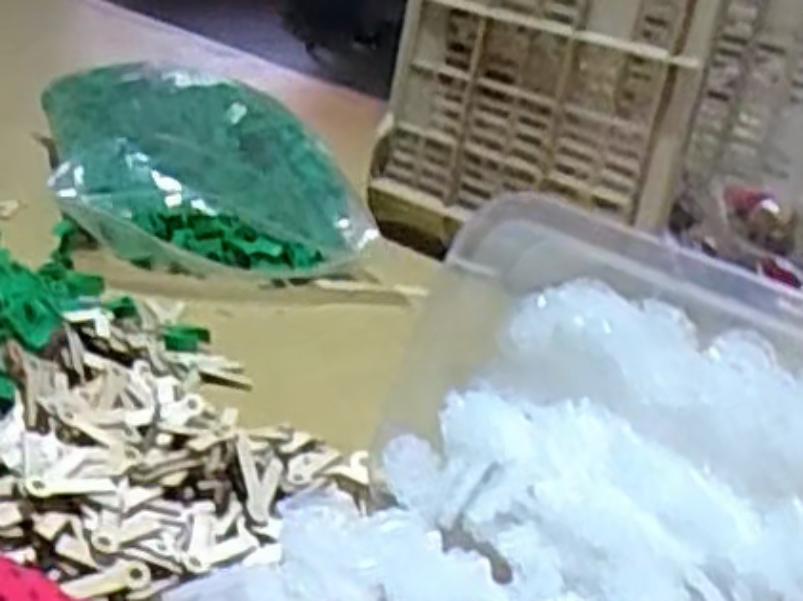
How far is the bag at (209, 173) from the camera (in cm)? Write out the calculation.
Edge pixels: (48, 151), (367, 211)
Physical size ≈ 26.7 cm
Size in pixels = √((367 − 48)² + (211 − 151)²) = 325 px
Focal length ≈ 1200 px
Distance from the camera = focal length × physical size / size in pixels = 1200 × 26.7 / 325 = 98.6 cm
